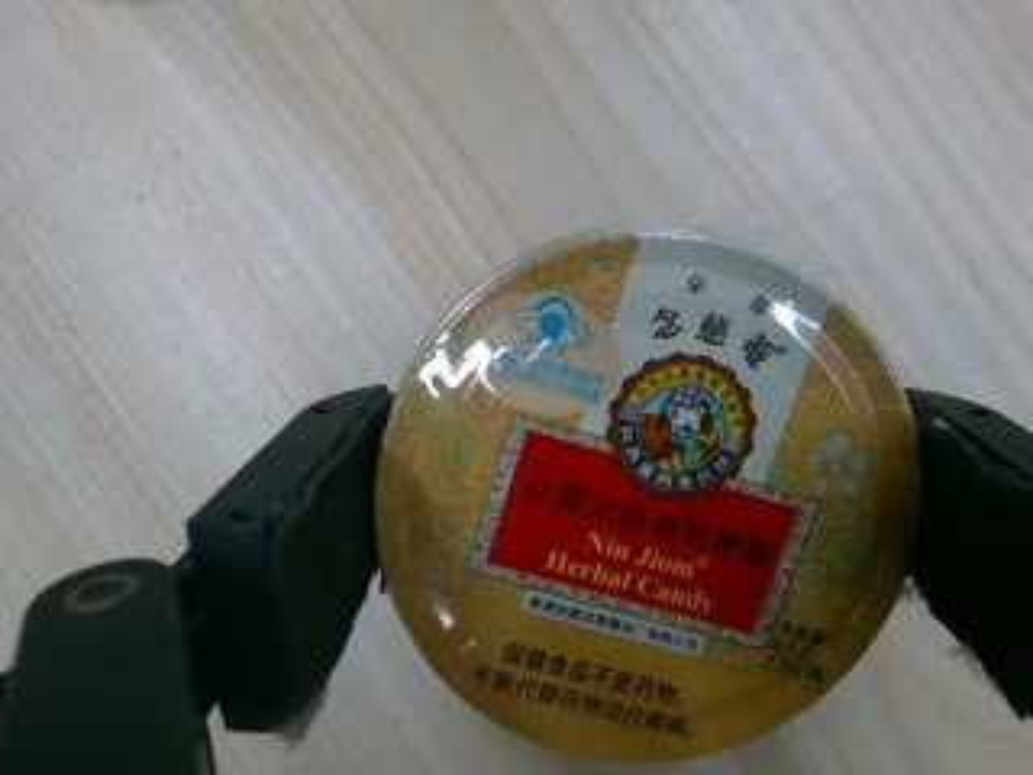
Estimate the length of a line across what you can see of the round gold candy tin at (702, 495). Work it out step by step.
Real span: about 6.1 cm
Opposite edges: (379, 495), (915, 495)
Apparent span = 915 - 379 = 536 px
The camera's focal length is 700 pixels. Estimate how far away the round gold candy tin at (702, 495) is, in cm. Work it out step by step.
Depth = focal length * real span / apparent span = 700 * 6.1 / 536 = 8.0 cm
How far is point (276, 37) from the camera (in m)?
0.126
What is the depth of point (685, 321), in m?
0.075
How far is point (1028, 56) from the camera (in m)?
0.136
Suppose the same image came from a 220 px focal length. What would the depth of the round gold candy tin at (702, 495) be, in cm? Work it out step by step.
Depth = focal length * real span / apparent span = 220 * 6.1 / 536 = 2.5 cm
